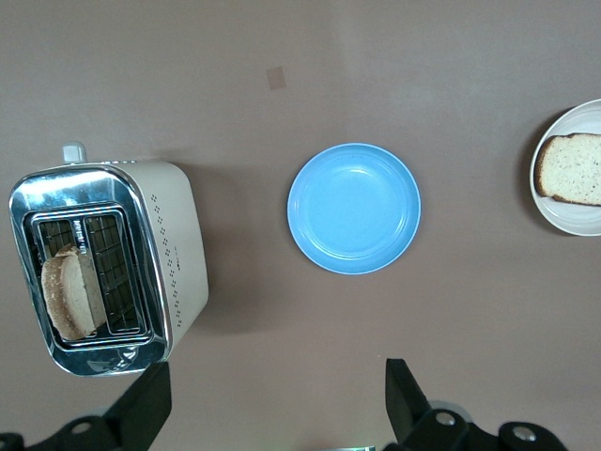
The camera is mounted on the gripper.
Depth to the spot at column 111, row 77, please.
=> 0.54 metres.
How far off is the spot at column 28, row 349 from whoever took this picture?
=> 0.63 metres.
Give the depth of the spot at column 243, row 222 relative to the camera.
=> 0.58 metres.
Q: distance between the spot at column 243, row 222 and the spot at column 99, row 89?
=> 0.29 metres.
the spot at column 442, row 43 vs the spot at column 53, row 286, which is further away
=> The spot at column 442, row 43.
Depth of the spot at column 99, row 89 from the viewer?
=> 0.54 metres.
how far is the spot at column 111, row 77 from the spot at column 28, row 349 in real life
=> 0.49 metres.
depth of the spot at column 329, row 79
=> 0.53 metres.
